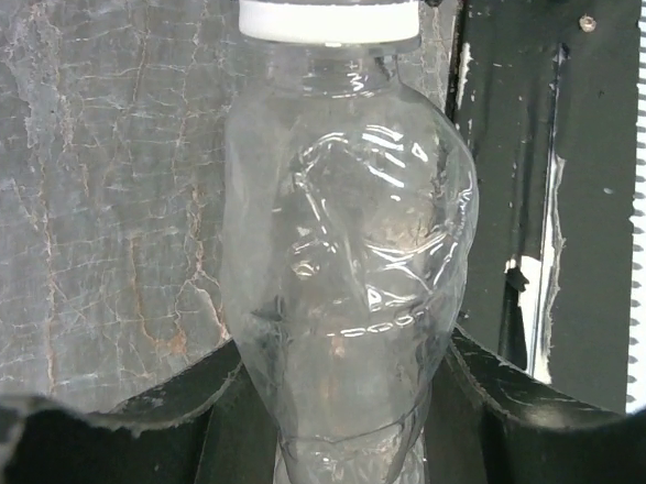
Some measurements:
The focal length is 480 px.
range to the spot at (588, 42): 291 millimetres
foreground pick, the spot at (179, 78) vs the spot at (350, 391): the spot at (350, 391)
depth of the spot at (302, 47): 76 millimetres
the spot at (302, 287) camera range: 78 millimetres
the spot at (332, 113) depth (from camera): 77 millimetres
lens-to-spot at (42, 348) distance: 277 millimetres
